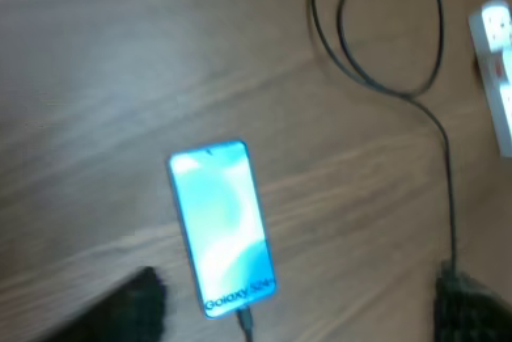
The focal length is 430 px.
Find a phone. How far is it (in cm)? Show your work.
Position in the image: (211, 171)
Opposite edges: (205, 147), (241, 307)
Apparent size = √((241 - 205)² + (307 - 147)²) = 164 px
True size ≈ 15.7 cm
Distance = focal length × true size / apparent size = 430 × 15.7 / 164 = 41.2 cm
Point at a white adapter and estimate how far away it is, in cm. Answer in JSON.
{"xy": [507, 57], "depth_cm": 53.4}
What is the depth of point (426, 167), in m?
0.534
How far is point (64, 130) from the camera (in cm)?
35.1
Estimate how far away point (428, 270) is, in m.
0.531
